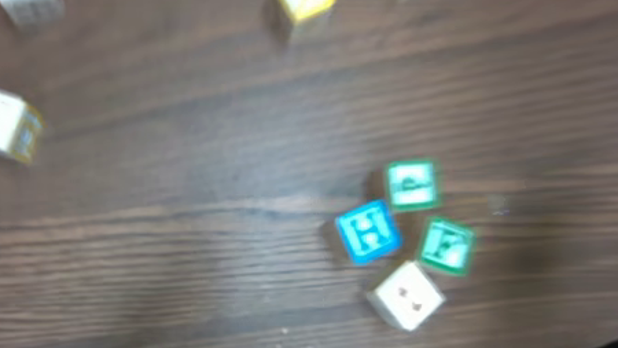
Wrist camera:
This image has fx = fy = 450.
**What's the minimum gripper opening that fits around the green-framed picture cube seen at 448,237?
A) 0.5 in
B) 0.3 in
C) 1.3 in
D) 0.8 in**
C

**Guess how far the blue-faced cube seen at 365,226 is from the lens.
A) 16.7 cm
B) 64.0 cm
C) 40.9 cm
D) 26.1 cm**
D

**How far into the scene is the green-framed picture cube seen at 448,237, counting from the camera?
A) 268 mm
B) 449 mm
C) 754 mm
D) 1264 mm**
A

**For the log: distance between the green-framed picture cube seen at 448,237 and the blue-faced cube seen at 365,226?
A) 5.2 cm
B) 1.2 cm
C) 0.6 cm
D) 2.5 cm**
A

